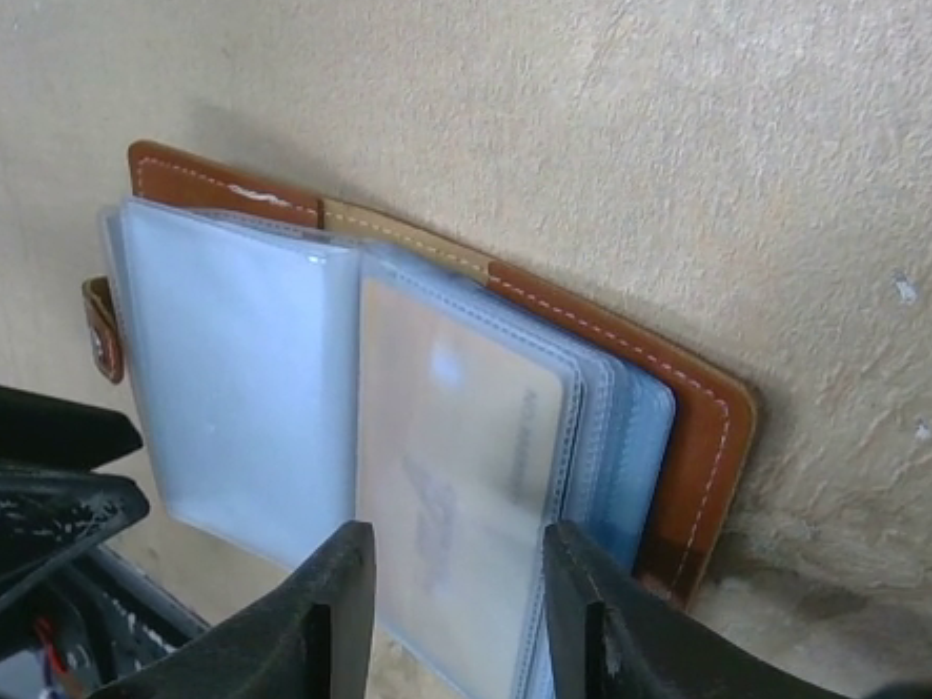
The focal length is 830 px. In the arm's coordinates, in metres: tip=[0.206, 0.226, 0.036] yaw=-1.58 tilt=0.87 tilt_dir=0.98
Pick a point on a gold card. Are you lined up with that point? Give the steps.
Gold card: at (459, 411)
Spot straight below the gripper: (504, 512)
Offset right in the picture: about -0.011 m
Offset up in the picture: about 0.018 m
Picture right, in the arm's axes = (cos(yaw), sin(yaw)) = (cos(-1.58), sin(-1.58)) = (-0.009, -1.000)
Picture up, in the arm's axes = (-sin(yaw), cos(yaw)) = (1.000, -0.009)
Move = offset right * picture right + offset up * picture up = -0.011 * (-0.009, -1.000) + 0.018 * (1.000, -0.009) = (0.018, 0.011) m
Goal = tip + move = (0.206, 0.226) + (0.018, 0.011) = (0.224, 0.237) m
Length of the move = sqrt(0.018^2 + 0.011^2) = 0.021 m
Lined up (within 0.02 m)? 0.021 >= 0.02, so no
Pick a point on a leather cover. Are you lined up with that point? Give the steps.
Leather cover: at (716, 417)
Spot straight below the gripper: (504, 512)
Offset right in the picture: about 0.035 m
Offset up in the picture: about 0.027 m
Picture right, in the arm's axes = (cos(yaw), sin(yaw)) = (cos(-1.58), sin(-1.58)) = (-0.009, -1.000)
Picture up, in the arm's axes = (-sin(yaw), cos(yaw)) = (1.000, -0.009)
Move = offset right * picture right + offset up * picture up = 0.035 * (-0.009, -1.000) + 0.027 * (1.000, -0.009) = (0.027, -0.035) m
Goal = tip + move = (0.206, 0.226) + (0.027, -0.035) = (0.233, 0.191) m
Length of the move = sqrt(0.027^2 + (-0.035)^2) = 0.044 m
Lined up (within 0.02 m)? 0.044 >= 0.02, so no
